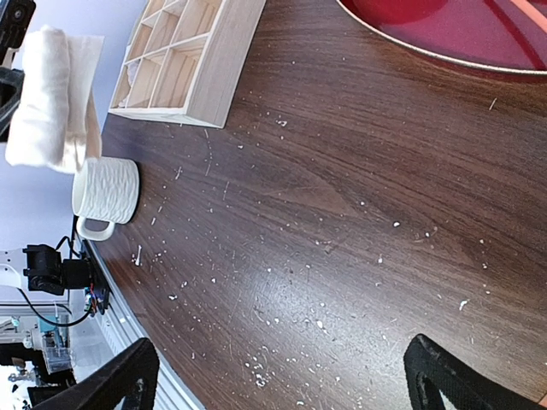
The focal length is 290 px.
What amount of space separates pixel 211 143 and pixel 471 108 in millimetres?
244

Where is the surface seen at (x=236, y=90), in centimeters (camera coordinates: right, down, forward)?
(-4.3, -11.8, 28.6)

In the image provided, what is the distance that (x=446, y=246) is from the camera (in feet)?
0.501

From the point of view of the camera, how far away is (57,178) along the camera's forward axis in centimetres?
55.5

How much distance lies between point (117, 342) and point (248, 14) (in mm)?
542

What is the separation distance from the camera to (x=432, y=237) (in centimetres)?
15.9

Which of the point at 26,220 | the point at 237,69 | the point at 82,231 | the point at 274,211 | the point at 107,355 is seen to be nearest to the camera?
the point at 274,211

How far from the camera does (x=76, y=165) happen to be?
179mm

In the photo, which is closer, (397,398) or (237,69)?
(397,398)

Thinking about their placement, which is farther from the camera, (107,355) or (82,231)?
(107,355)

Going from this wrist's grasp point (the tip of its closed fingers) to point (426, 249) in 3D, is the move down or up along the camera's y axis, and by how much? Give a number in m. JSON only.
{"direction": "up", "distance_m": 0.026}

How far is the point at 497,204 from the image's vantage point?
0.135 meters

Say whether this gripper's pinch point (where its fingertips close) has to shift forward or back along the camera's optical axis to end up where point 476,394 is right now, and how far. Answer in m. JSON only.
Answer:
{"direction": "back", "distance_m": 0.042}

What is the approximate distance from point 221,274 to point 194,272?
1.77 inches

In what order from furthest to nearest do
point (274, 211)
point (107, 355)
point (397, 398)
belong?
point (107, 355), point (274, 211), point (397, 398)

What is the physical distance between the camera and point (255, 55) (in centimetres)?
27.5

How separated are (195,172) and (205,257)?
0.094m

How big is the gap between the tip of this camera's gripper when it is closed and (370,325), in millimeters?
107

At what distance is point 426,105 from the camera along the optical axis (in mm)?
168

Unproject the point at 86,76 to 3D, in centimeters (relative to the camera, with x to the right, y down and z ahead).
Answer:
(-14.2, -9.5, 17.0)

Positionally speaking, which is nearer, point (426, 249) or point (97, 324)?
point (426, 249)

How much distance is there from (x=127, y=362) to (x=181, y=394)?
12.01 inches

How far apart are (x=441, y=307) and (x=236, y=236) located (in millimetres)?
180

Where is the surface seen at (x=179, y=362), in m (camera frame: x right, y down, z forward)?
(-0.120, 0.194, 0.304)

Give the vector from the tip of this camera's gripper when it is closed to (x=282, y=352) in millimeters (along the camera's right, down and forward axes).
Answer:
(3, 67, 124)

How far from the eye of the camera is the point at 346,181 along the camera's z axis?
7.87 inches

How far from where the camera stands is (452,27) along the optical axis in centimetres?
15.4
